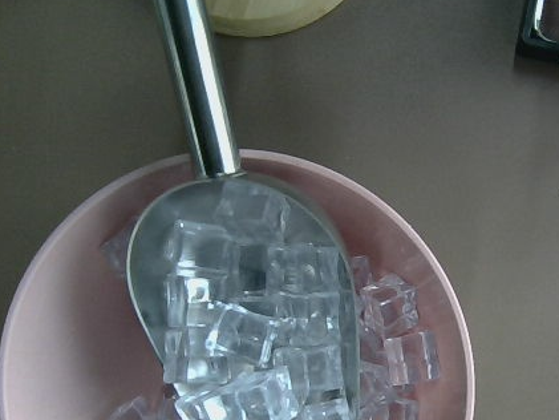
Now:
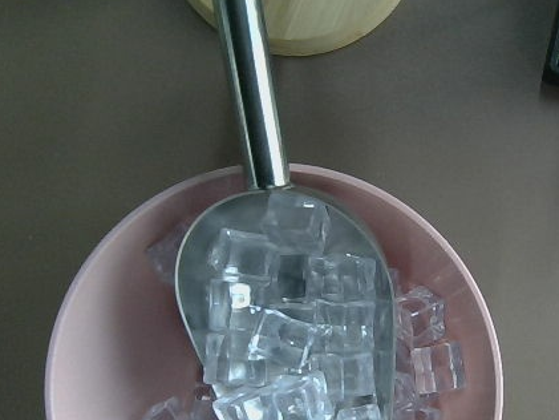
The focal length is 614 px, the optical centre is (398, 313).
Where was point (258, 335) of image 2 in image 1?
[216, 331]
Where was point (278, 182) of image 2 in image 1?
[227, 170]
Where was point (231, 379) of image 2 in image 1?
[192, 377]
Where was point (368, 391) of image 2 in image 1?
[336, 385]
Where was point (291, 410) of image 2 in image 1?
[253, 408]
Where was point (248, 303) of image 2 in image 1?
[207, 298]
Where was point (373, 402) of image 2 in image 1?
[342, 396]
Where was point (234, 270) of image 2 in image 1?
[190, 264]
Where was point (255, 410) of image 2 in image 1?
[218, 408]
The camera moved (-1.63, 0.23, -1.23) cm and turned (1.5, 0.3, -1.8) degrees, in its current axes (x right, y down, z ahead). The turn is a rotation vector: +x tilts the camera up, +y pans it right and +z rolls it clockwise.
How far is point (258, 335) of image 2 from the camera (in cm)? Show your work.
In image 1: (216, 331)
Lens distortion: small
Corrected for the turn = (216, 331) rotated by (-1.5, -0.3, 1.8) degrees = (212, 341)
Shift in x = 212 - 258 = -46 px
Pixels from centre = 212 - 398 = -186 px
Depth = (focal length * move right - pixels from centre * move ahead) / shift = (614 * (-1.63) - (-186) * (-1.23)) / (-46) = (-1000.82 - 228.78) / (-46) = -1229.6 / (-46) = 26.7 cm
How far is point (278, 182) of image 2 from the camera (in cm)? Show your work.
In image 1: (227, 170)
Lens distortion: small
Corrected for the turn = (227, 170) rotated by (-1.5, -0.3, 1.8) degrees = (229, 181)
Shift in x = 229 - 278 = -49 px
Pixels from centre = 229 - 398 = -169 px
Depth = (focal length * move right - pixels from centre * move ahead) / shift = (614 * (-1.63) - (-169) * (-1.23)) / (-49) = (-1000.82 - 207.87) / (-49) = -1208.69 / (-49) = 24.7 cm
